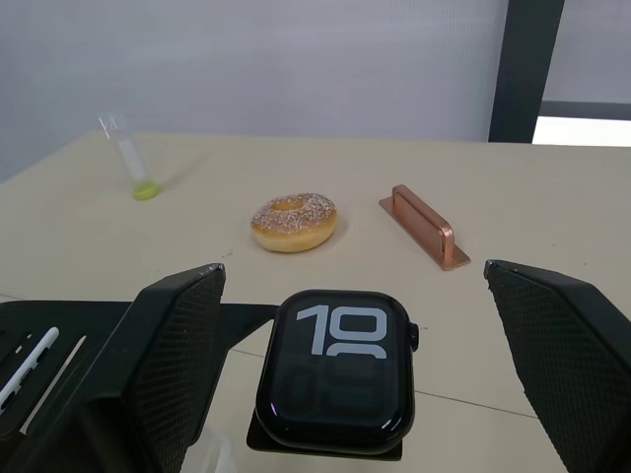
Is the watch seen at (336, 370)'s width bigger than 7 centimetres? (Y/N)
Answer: N
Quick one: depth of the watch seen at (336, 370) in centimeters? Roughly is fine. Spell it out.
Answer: nine centimetres
